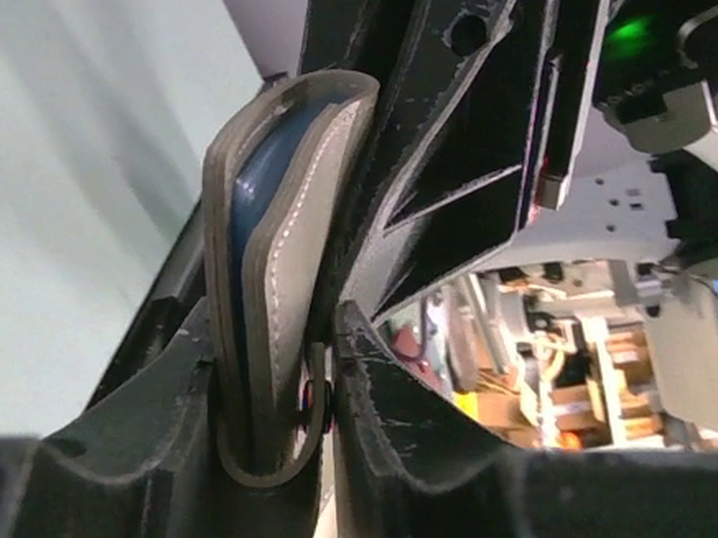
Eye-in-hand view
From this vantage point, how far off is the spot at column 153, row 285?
around 498 mm
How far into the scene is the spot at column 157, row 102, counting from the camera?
around 544 mm
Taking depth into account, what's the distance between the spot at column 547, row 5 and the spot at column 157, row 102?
around 438 mm
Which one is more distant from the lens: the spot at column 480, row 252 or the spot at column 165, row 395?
the spot at column 480, row 252
